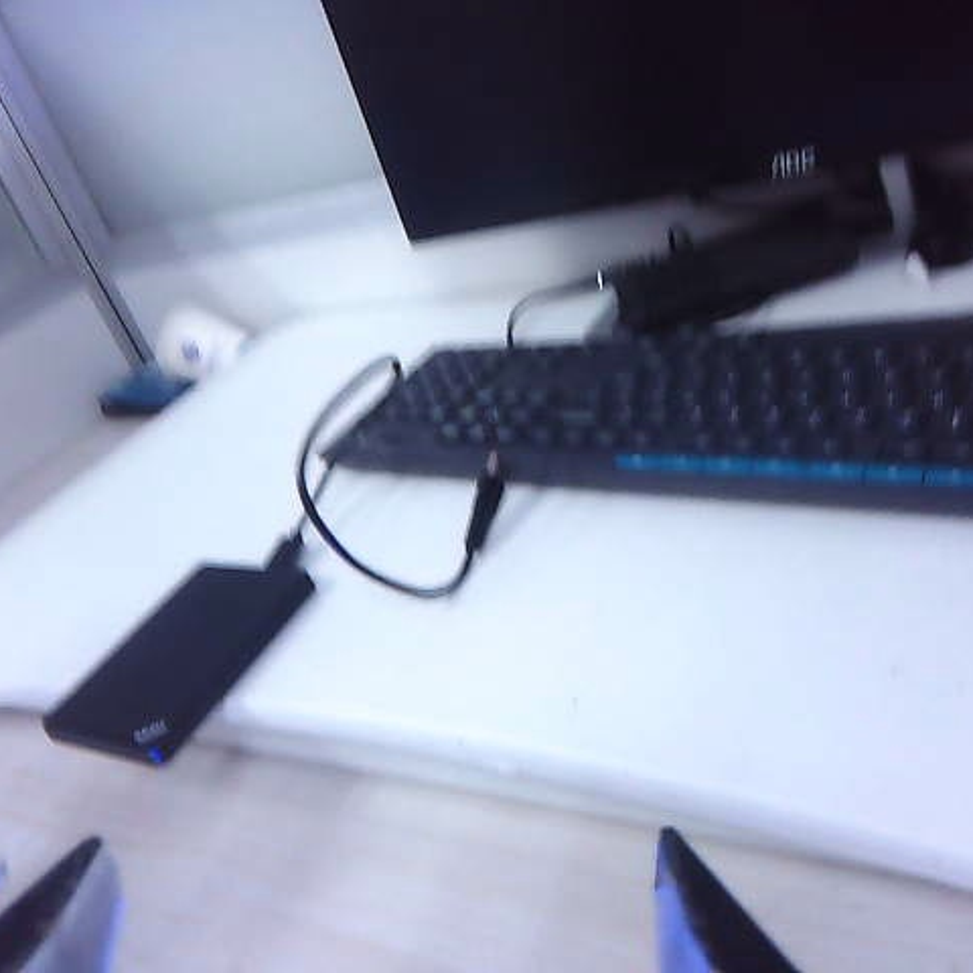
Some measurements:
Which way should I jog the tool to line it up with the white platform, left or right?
Right.

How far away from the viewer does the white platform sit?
31.4 cm.

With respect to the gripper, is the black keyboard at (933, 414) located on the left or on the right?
Right.

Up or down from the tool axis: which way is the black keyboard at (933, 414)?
Down.

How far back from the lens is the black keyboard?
39.1 cm.

